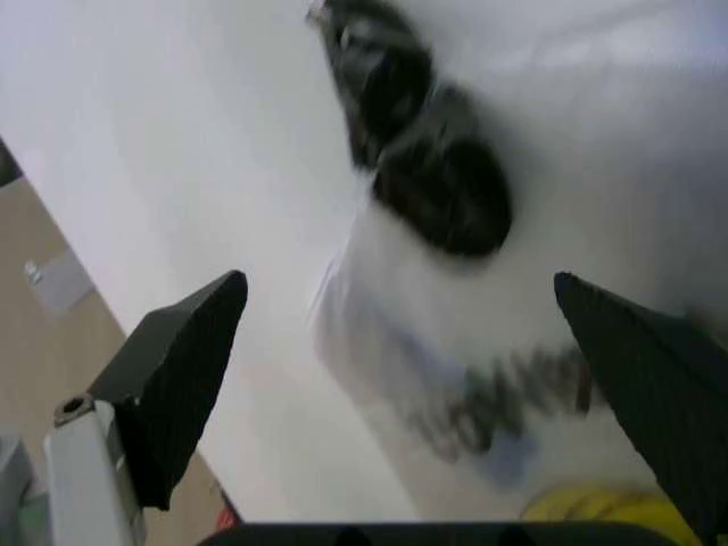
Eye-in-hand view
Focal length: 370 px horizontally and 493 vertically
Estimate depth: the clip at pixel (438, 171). Around 160 mm.
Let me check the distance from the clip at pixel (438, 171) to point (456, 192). Around 11 mm.
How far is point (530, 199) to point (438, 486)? Around 198 mm.
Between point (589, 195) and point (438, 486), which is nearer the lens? Point (589, 195).
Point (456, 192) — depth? Around 162 mm.
